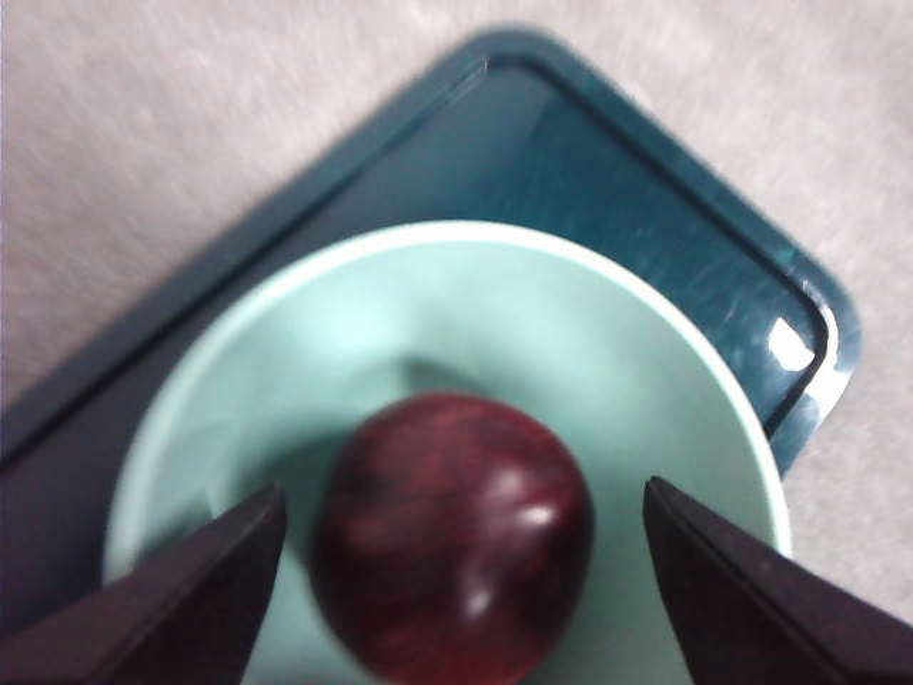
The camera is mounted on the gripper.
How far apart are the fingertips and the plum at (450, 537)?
11 millimeters
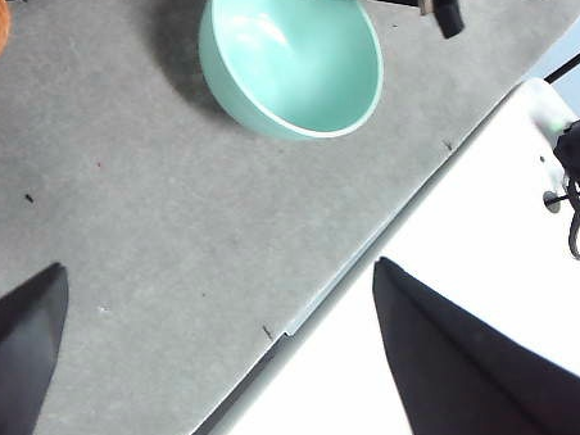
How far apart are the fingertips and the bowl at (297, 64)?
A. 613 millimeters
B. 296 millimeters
B
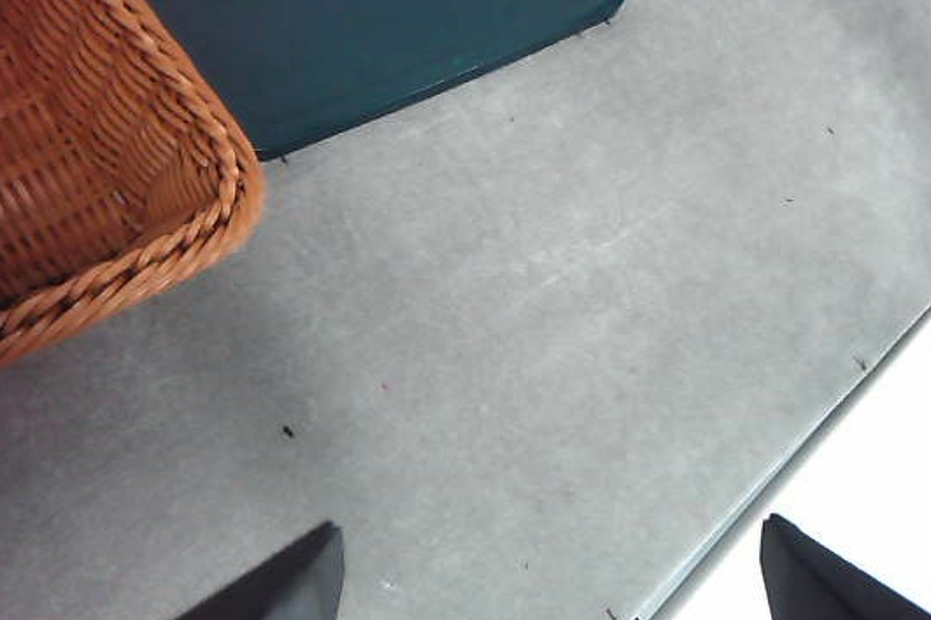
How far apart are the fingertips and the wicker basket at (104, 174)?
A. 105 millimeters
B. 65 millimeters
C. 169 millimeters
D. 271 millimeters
D
